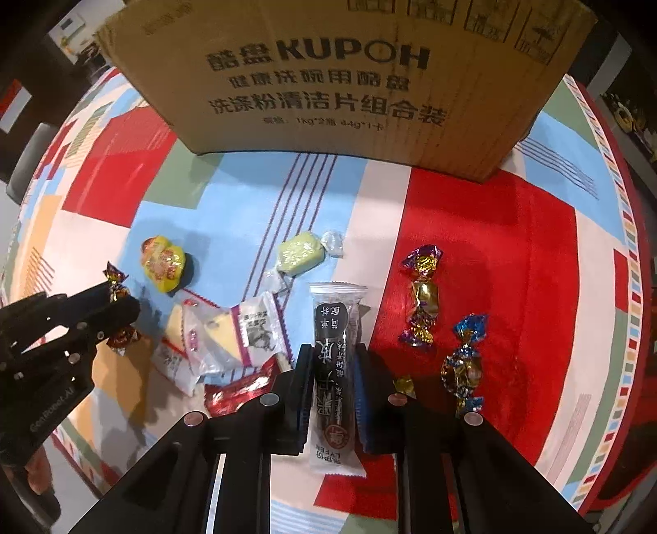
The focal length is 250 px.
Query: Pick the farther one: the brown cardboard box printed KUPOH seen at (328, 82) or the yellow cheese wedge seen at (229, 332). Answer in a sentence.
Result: Between the brown cardboard box printed KUPOH seen at (328, 82) and the yellow cheese wedge seen at (229, 332), the greater distance from the camera belongs to the yellow cheese wedge.
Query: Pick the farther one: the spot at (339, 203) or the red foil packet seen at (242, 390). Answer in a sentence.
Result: Between the spot at (339, 203) and the red foil packet seen at (242, 390), the greater distance from the camera belongs to the spot at (339, 203).
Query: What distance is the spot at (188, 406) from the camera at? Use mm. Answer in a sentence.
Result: The estimated depth of the spot at (188, 406) from the camera is 136 millimetres.
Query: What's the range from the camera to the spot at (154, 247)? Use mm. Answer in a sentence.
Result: From where the picture was taken, the spot at (154, 247) is about 142 millimetres away.
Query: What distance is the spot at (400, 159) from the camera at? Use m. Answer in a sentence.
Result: The spot at (400, 159) appears at a camera distance of 0.149 metres.
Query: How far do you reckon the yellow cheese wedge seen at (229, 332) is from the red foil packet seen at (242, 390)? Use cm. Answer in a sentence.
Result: The segment joining the yellow cheese wedge seen at (229, 332) and the red foil packet seen at (242, 390) has a length of 3.3 centimetres.
